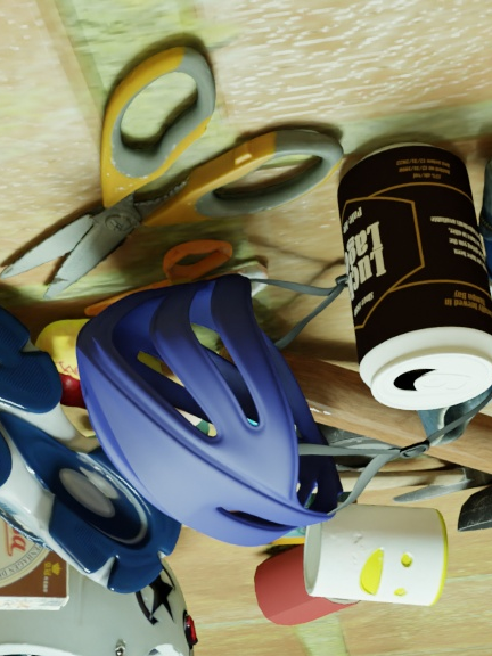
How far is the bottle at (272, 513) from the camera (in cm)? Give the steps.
Edge pixels: (172, 516), (340, 483)
Physical size parallel to the image plane ≈ 15.6 cm
Size in the image = √((340 - 172)² + (516 - 483)²) = 171 px
Focal length ≈ 1050 px
Distance = focal length × physical size / size in the image = 1050 × 15.6 / 171 = 95.8 cm
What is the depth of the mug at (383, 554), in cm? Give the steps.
Edge pixels: (303, 554), (447, 554)
Physical size parallel to the image plane ≈ 12.2 cm
Size in the image = 447 - 303 = 144 px
Distance = focal length × physical size / size in the image = 1050 × 12.2 / 144 = 89.0 cm
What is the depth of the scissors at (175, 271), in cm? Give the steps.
Edge pixels: (85, 308), (266, 266)
Physical size parallel to the image plane ≈ 11.8 cm
Size in the image = √((266 - 85)² + (308 - 266)²) = 186 px
Distance = focal length × physical size / size in the image = 1050 × 11.8 / 186 = 66.6 cm
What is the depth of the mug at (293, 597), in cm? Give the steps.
Edge pixels: (255, 573), (353, 603)
Physical size parallel to the image plane ≈ 11.4 cm
Size in the image = √((353 - 255)² + (603 - 573)²) = 102 px
Distance = focal length × physical size / size in the image = 1050 × 11.4 / 102 = 117.4 cm
